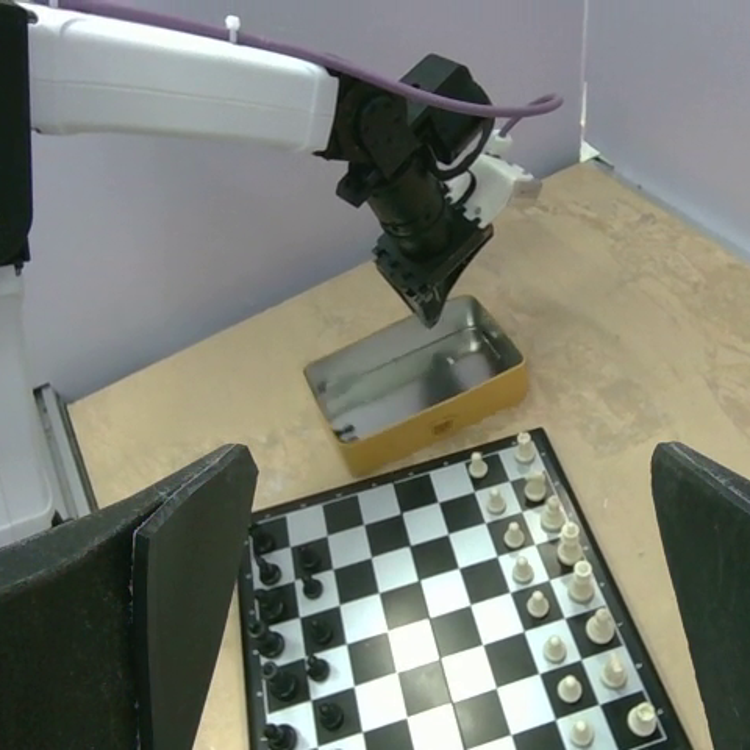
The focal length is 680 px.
how much further forward from the fingertips to the board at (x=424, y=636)
a: 8.6 centimeters b: 5.8 centimeters
a
gripper has to go right for the black pawn at (x=319, y=667)?
a: No b: Yes
a
Say whether the arm needs to shift left or right to align with the board.
a: left b: right
a
